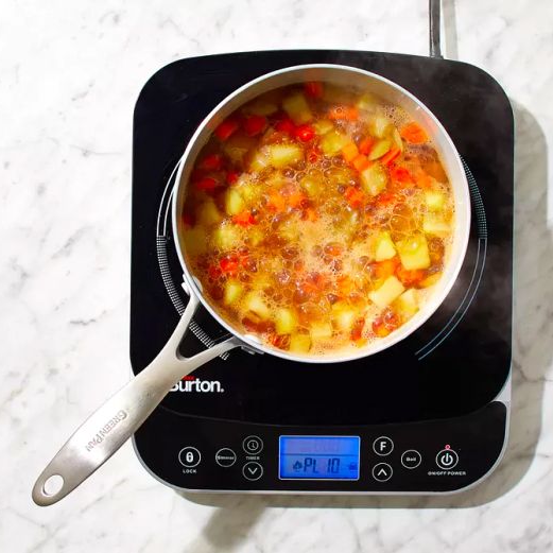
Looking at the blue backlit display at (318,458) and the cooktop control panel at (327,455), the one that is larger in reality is the cooktop control panel.
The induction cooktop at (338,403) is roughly 0.295 metres across.
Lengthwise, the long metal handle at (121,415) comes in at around 0.180 metres.
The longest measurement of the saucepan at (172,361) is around 0.391 metres.
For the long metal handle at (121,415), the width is 0.028 metres.
